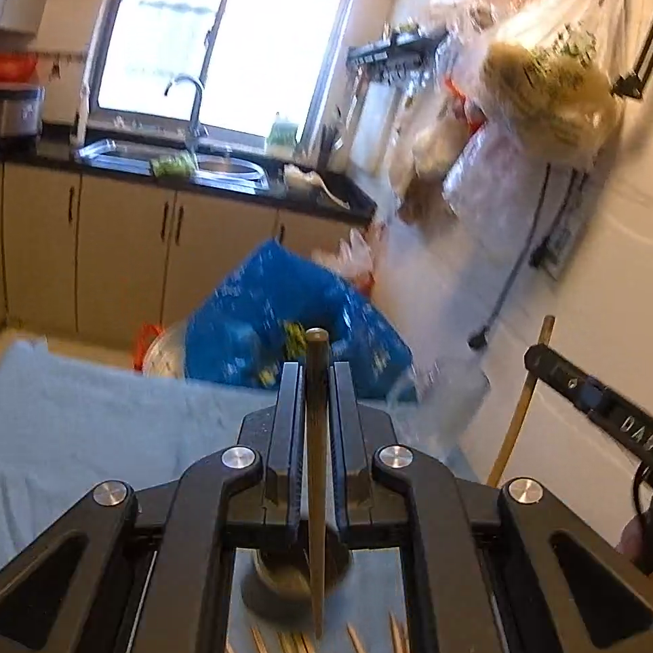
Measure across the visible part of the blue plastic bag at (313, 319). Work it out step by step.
Physical span ≈ 40.7 cm
Opposite edges: (197, 308), (393, 327)
Span in pixels = √((393 - 197)² + (327 - 308)²) = 197 px
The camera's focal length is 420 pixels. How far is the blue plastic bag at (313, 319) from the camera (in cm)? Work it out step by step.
Depth = focal length × physical span / span in pixels = 420 × 40.7 / 197 = 86.8 cm
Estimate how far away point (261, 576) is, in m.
0.258
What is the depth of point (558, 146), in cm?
51.6
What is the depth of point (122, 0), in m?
1.581
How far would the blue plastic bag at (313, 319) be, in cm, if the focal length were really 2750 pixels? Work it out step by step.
Depth = focal length × physical span / span in pixels = 2750 × 40.7 / 197 = 568.1 cm
